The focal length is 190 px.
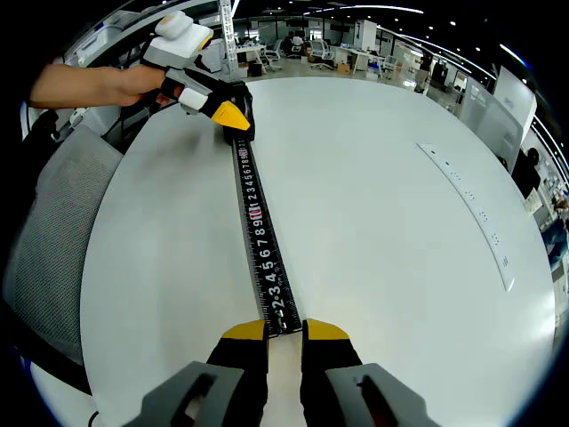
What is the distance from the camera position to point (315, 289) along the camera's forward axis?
0.441 feet

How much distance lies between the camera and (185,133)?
10.61 inches

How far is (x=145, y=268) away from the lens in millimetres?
145

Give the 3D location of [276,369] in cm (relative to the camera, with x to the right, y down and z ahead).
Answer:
(-0.6, 9.9, 10.5)

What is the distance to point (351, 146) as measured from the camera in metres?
0.23

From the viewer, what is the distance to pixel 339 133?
0.819ft

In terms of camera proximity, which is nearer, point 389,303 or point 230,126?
point 389,303

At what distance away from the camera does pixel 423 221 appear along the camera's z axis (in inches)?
6.22

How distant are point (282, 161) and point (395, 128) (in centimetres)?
23.8

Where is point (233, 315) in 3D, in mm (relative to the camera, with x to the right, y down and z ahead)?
(-39, 65, 126)

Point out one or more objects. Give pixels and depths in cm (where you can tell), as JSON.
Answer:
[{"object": "numbered blade", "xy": [262, 250], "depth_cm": 14.0}, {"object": "case", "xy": [241, 108], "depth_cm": 21.1}, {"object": "grey chair", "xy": [53, 231]}]

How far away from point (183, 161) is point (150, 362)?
0.24m

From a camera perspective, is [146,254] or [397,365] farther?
[146,254]

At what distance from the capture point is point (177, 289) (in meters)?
0.14

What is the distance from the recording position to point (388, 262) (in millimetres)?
140

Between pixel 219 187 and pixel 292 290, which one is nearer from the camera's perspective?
pixel 292 290

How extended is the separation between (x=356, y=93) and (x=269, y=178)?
0.41 m

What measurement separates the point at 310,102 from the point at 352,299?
0.37 meters
